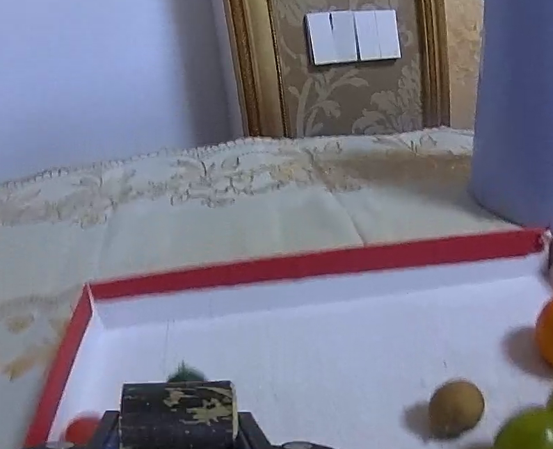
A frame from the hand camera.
<question>Pixel (236, 436) or pixel (372, 191): which one is farther away from the camera? Reply in plain English.</question>
<answer>Pixel (372, 191) is the more distant one.</answer>
<question>Pixel (493, 354) or pixel (186, 151): which one is farther away from the camera? Reply in plain English.</question>
<answer>Pixel (186, 151) is the more distant one.</answer>
<question>Pixel (404, 142) or pixel (15, 99): which one is farther away from the camera? Reply in plain English.</question>
<answer>Pixel (15, 99) is the more distant one.</answer>
<question>Say the depth of pixel (15, 19). Round it. Reply in plain English.</question>
<answer>It's roughly 77 cm from the lens.</answer>
<question>how far pixel (404, 142) from pixel (236, 436)
Round it. Reply in plain English.</question>
<answer>Around 54 cm, point to point.</answer>
<question>Distance between pixel (186, 151) and pixel (372, 191) please
Round it. Reply in plain English.</question>
<answer>Best guess: 25 cm.</answer>
